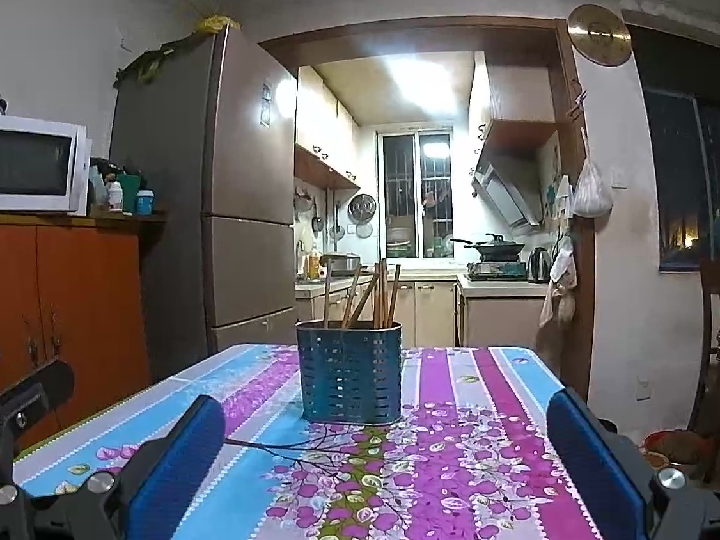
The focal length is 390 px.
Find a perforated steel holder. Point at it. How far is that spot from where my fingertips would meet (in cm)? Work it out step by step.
Where the fingertips would meet: at (389, 397), depth ≈ 12.9 cm
Perforated steel holder: at (350, 372), depth ≈ 52.5 cm
Forward = object depth - fingertip depth = 52.5 - 12.9 = 39.6 cm
Right of the fingertips ≈ -5.0 cm
Down from the fingertips ≈ 7.7 cm
Straight-line distance = sqrt(forward^2 + right^2 + down^2) = sqrt(39.6^2 + (-5.0)^2 + 7.7^2) = 40.7 cm
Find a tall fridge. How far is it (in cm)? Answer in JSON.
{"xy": [208, 127], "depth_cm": 108.8}
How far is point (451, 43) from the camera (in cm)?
172.2
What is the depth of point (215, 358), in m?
0.876
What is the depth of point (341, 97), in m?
3.059
